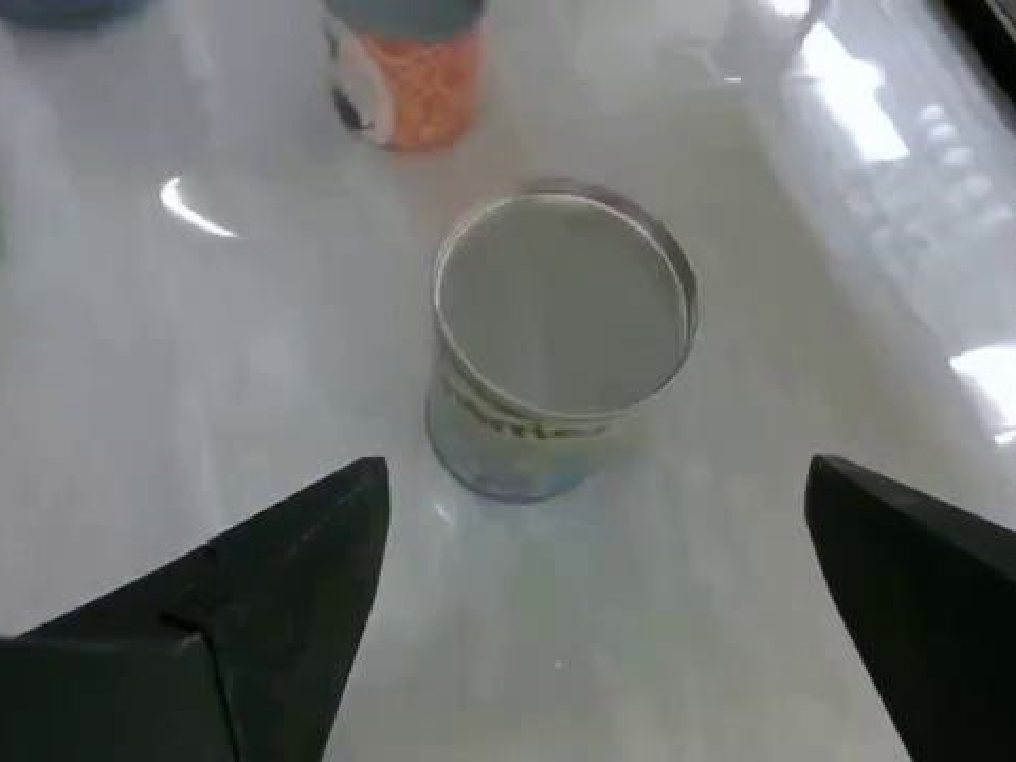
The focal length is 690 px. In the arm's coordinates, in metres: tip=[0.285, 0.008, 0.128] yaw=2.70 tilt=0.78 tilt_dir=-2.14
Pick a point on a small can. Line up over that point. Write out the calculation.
Small can: at (566, 318)
Going straight down, the gripper lands at: (532, 598)
Error right in the image ≈ -0.003 m
Error up in the image ≈ 0.054 m
Image right, in the arm's axes = (cos(yaw), sin(yaw)) = (cos(2.70), sin(2.70)) = (-0.904, 0.427)
Image up, in the arm's axes = (-sin(yaw), cos(yaw)) = (-0.427, -0.904)
Move = error right · image right + error up · image up = -0.003 · (-0.904, 0.427) + 0.054 · (-0.427, -0.904) = (-0.020, -0.050) m
Goal = tip + move = (0.285, 0.008) + (-0.020, -0.050) = (0.265, -0.042) m
Distance to move = √((-0.020)² + (-0.050)²) = 0.054 m
Lined up before moving (within 0.02 m)? 0.054 ≥ 0.02, so no
